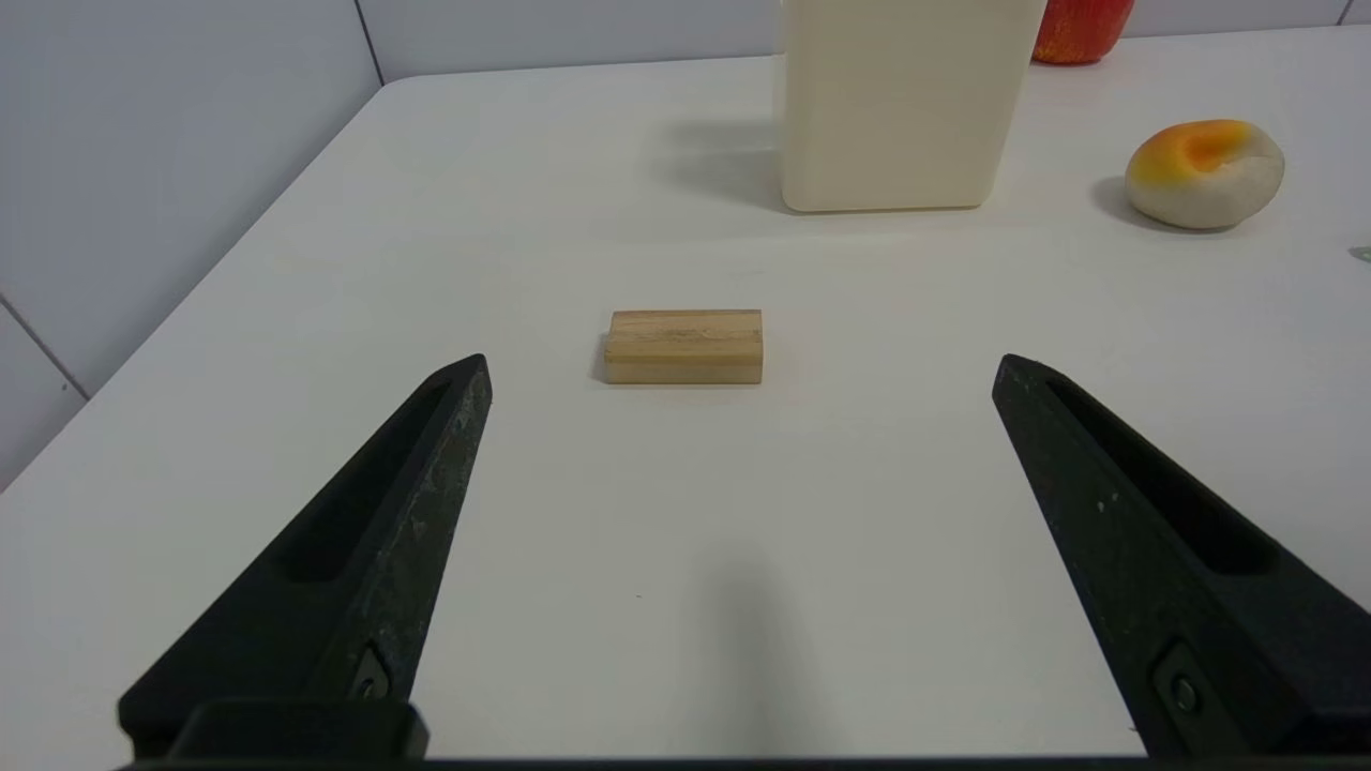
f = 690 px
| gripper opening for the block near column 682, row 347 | 0.031 meters |
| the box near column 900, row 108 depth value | 0.326 meters |
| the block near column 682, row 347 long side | 0.064 meters |
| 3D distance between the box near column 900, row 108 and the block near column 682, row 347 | 0.164 meters |
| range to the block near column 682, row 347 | 0.272 meters |
